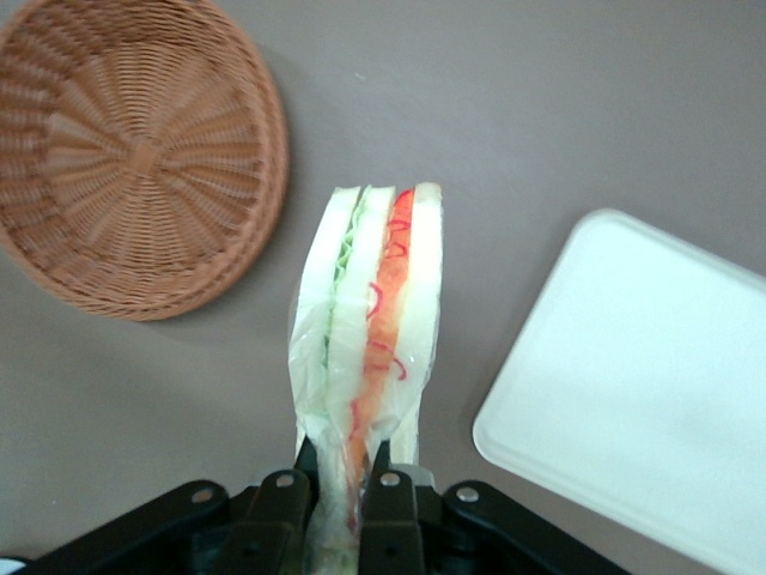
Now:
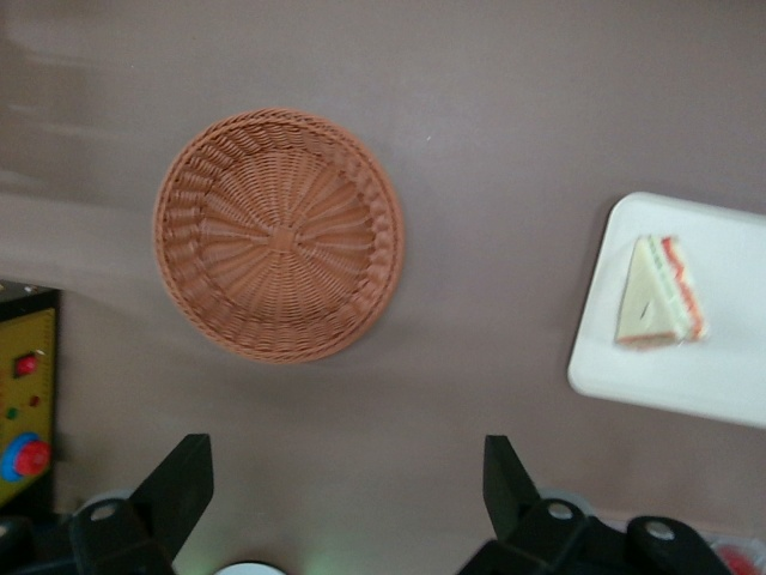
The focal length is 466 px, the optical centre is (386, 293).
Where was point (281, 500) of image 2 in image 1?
[81, 492]
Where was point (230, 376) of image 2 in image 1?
[51, 319]
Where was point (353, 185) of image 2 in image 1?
[248, 111]
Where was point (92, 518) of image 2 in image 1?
on the gripper
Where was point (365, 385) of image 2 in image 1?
[214, 374]
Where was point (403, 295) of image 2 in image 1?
[285, 271]
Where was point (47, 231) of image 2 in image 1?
out of view
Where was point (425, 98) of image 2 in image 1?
[366, 23]
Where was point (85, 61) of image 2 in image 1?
out of view
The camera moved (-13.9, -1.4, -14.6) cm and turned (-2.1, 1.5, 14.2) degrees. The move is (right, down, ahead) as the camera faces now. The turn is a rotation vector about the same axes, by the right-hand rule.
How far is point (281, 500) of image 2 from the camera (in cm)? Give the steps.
In image 1: (81, 492)
Lens distortion: small
Corrected for the turn = (81, 492) rotated by (2.1, -1.5, -14.2) degrees = (125, 545)
Parallax in x = 125 - 281 = -156 px
Pixels from centre = 125 - 386 = -261 px
Depth = (focal length * move right - pixels from centre * move ahead) / parallax = (466 * (-13.9) - (-261) * (-14.6)) / (-156) = (-6477.4 - 3810.6) / (-156) = -10288 / (-156) = 65.9 cm
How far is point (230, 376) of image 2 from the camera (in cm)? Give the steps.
In image 1: (51, 319)
Lens distortion: small
Corrected for the turn = (51, 319) rotated by (2.1, -1.5, -14.2) degrees = (49, 386)
Parallax in x = 49 - 230 = -181 px
Pixels from centre = 49 - 386 = -337 px
Depth = (focal length * move right - pixels from centre * move ahead) / parallax = (466 * (-13.9) - (-337) * (-14.6)) / (-181) = (-6477.4 - 4920.2) / (-181) = -11397.6 / (-181) = 63.0 cm
